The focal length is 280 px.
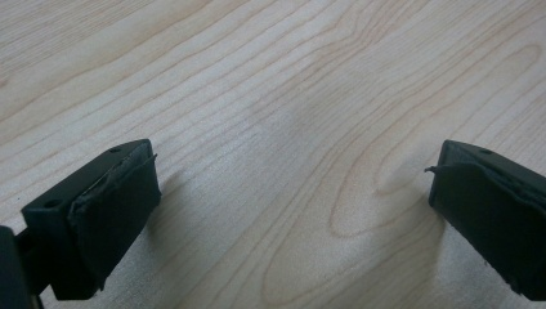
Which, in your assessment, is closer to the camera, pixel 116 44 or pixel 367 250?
pixel 367 250

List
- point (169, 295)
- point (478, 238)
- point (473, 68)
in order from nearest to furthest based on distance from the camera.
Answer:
1. point (478, 238)
2. point (169, 295)
3. point (473, 68)

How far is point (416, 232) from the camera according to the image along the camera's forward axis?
105mm

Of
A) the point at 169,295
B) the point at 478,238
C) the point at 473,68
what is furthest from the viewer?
the point at 473,68

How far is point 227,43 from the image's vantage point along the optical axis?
0.433ft

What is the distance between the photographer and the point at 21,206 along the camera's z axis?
0.348ft

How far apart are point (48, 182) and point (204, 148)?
62 mm

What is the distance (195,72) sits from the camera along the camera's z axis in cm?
12.7

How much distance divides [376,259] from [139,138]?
0.344ft

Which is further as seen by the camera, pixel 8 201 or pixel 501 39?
pixel 501 39

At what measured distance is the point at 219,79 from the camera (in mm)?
124

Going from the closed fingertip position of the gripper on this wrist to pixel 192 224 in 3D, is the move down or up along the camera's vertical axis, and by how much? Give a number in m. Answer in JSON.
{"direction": "down", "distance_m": 0.024}

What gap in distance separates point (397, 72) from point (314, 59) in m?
0.037

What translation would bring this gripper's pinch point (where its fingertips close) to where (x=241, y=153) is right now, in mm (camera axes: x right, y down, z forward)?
(-23, -2, 2)

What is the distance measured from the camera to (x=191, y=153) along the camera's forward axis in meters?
0.114

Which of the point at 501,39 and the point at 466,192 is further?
the point at 501,39

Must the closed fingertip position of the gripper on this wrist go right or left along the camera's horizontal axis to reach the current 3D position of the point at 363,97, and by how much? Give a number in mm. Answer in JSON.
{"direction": "right", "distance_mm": 29}

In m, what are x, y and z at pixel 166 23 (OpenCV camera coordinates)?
(-0.052, -0.064, 0.136)

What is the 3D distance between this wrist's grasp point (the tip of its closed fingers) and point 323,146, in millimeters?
12

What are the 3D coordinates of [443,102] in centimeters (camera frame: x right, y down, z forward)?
(7.4, -2.3, 12.1)

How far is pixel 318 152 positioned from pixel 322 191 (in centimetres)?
1.6

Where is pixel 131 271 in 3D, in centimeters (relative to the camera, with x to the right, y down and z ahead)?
(-5.1, 4.2, 10.0)

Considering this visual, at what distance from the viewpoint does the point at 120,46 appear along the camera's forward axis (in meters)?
0.132

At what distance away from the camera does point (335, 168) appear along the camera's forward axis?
0.369 ft

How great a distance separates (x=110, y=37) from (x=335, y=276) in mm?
146

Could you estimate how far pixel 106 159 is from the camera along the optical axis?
0.076m

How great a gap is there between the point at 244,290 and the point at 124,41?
0.406ft
